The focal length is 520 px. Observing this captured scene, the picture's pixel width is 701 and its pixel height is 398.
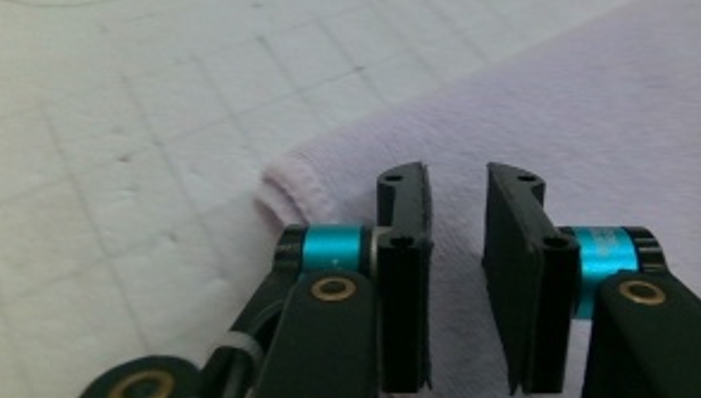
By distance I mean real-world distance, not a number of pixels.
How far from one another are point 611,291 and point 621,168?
0.277 feet

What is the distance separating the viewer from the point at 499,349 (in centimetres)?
9.5

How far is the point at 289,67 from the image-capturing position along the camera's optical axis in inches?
5.97

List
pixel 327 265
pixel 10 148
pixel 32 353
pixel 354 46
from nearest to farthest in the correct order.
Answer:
pixel 327 265, pixel 32 353, pixel 10 148, pixel 354 46

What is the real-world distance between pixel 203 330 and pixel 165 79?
0.071 metres

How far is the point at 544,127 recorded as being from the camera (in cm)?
14.2

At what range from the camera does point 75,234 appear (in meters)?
0.119

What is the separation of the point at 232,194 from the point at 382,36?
2.84 inches

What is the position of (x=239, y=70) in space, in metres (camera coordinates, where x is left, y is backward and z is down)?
(0.031, -0.149, -0.037)

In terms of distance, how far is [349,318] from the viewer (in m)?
0.063

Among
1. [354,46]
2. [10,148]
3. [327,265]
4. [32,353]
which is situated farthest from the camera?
[354,46]

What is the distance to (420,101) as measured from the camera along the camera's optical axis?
14.1 cm

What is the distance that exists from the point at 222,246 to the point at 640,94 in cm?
13.5

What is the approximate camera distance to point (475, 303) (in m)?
0.099

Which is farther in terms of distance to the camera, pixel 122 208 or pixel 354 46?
pixel 354 46

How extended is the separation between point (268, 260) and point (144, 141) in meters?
0.045

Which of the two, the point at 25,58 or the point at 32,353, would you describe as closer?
the point at 32,353

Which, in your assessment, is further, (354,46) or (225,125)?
(354,46)

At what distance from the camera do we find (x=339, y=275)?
2.85 inches

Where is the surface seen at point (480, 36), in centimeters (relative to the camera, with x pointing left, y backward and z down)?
(-4.3, -16.8, -5.4)

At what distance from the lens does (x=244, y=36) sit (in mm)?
156

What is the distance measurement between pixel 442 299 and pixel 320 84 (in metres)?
0.077

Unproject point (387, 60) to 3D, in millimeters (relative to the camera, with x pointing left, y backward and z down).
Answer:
(-12, -157, -42)
